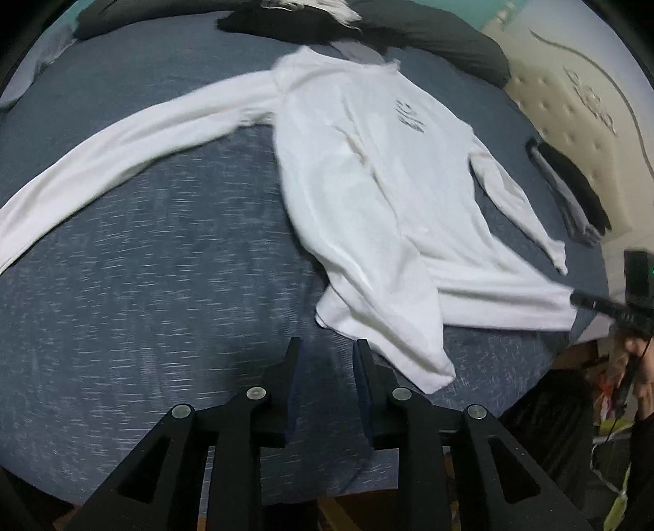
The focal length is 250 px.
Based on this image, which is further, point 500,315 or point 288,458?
point 500,315

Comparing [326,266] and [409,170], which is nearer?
[326,266]

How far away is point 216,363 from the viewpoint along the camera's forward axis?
16.4cm

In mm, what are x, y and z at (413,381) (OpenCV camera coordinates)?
(76, 90, 200)

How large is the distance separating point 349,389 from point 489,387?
0.591 ft

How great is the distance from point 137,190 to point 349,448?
299mm

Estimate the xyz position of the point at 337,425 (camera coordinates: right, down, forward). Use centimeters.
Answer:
(0.7, 11.4, 17.2)

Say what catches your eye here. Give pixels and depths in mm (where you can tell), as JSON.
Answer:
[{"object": "blue bedspread", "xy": [143, 286], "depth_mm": 162}, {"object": "white long-sleeved shirt", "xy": [368, 175], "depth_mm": 264}, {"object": "beige headboard", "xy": [592, 102]}]

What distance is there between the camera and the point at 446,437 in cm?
6.5

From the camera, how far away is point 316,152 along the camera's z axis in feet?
0.821

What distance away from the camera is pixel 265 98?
0.812ft

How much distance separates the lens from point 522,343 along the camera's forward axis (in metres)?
0.268

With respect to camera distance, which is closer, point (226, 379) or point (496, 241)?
point (226, 379)

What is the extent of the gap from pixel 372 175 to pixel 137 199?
25.1 centimetres

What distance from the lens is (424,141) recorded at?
1.087ft

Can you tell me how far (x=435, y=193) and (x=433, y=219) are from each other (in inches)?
1.84

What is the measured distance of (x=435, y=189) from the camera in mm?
299

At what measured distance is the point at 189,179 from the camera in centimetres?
20.3
